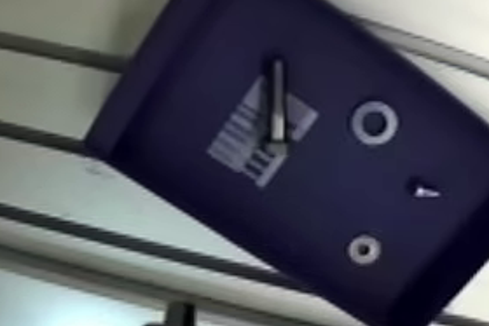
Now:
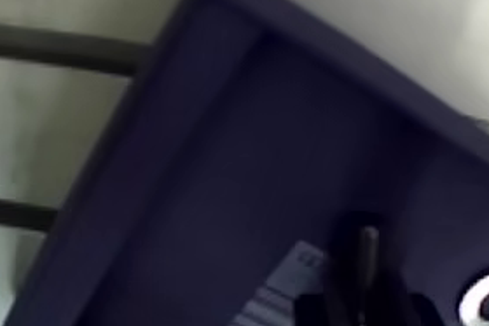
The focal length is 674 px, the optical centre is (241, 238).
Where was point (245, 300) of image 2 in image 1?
[230, 112]
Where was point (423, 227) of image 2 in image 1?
[325, 70]
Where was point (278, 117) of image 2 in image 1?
[248, 7]
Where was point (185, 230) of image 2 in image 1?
[200, 67]
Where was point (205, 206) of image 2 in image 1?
[211, 53]
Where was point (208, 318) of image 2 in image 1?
[209, 123]
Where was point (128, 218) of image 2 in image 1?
[174, 40]
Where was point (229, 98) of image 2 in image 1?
out of view
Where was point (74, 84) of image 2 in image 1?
out of view
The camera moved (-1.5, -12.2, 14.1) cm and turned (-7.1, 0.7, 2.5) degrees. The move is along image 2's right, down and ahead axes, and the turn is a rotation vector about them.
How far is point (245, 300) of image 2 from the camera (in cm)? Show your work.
Same point in image 1: (230, 112)
Lens distortion: small
Without the rotation = (230, 112) rotated by (7.1, -0.7, -2.5) degrees = (214, 24)
Shift in y = 24 - 300 = -276 px
Pixels from centre = 24 - 238 = -214 px
Depth = (focal length * move down - pixels from centre * move ahead) / shift = (674 * (-12.2) - (-214) * 14.1) / (-276) = (-8222.8 - (-3017.4)) / (-276) = -5205.4 / (-276) = 18.9 cm
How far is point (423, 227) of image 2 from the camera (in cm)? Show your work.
Same point in image 1: (325, 70)
Lens distortion: too large to triangulate
Depth by eye ~ 17.2 cm
